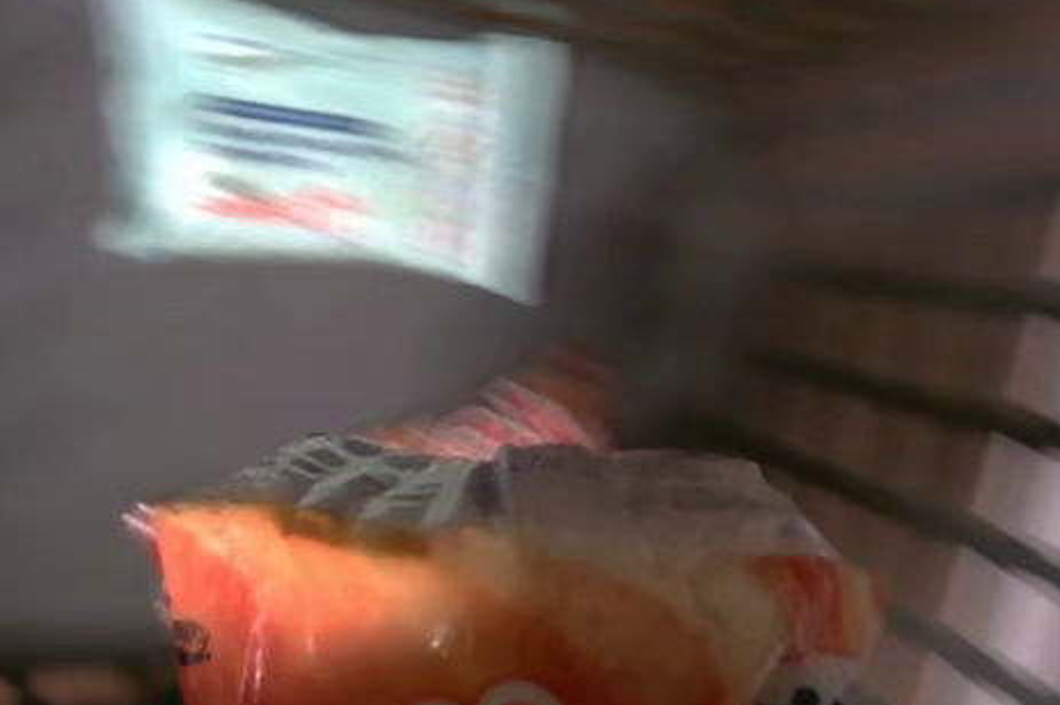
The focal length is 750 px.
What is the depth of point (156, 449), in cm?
25.8
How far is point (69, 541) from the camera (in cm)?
25.5
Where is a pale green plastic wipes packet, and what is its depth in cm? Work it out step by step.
Location: (321, 143)
Opposite edges: (306, 257), (333, 27)
Apparent span = √((333 - 306)² + (257 - 27)²) = 232 px
Actual span ≈ 7.1 cm
Depth = focal length × actual span / apparent span = 750 × 7.1 / 232 = 23.0 cm
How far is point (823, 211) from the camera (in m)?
0.273
